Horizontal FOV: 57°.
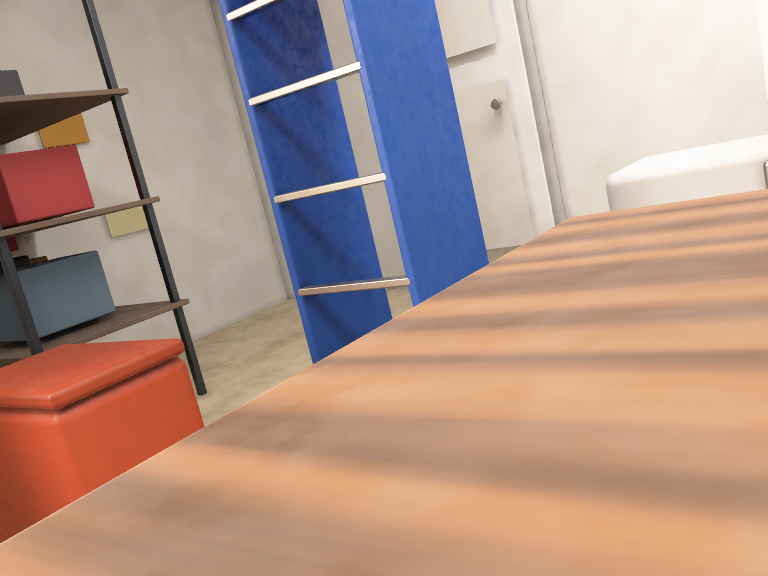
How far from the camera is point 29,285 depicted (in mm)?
3013

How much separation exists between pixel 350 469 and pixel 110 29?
4.957 meters

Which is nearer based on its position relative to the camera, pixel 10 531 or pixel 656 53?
pixel 10 531

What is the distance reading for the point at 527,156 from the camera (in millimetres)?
4086

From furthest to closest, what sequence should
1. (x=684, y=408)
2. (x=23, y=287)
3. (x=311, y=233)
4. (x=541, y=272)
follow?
(x=23, y=287)
(x=311, y=233)
(x=541, y=272)
(x=684, y=408)

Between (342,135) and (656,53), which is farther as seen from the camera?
(656,53)

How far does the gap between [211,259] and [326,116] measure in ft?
9.258

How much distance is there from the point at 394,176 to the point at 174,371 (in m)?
0.829

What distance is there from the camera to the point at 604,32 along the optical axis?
146.11 inches

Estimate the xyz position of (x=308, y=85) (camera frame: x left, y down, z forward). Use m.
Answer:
(0.213, -0.570, 1.994)

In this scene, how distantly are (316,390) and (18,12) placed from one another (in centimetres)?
460.3

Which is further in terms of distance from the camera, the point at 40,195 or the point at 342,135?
the point at 40,195

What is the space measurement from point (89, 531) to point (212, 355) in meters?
4.214

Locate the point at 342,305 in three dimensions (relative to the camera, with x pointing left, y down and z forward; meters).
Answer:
(0.140, 0.059, 2.393)

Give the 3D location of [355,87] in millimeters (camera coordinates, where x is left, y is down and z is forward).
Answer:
(188, -1323, 4672)

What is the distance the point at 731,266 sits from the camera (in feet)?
0.867

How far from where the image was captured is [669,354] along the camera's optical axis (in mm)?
192

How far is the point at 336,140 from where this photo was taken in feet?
7.990

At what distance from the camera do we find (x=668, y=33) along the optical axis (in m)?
3.544

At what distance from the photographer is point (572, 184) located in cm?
403.5

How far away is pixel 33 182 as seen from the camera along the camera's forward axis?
10.178ft

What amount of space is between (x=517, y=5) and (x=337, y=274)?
7.624ft

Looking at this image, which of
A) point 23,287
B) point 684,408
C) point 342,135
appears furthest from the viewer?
point 23,287
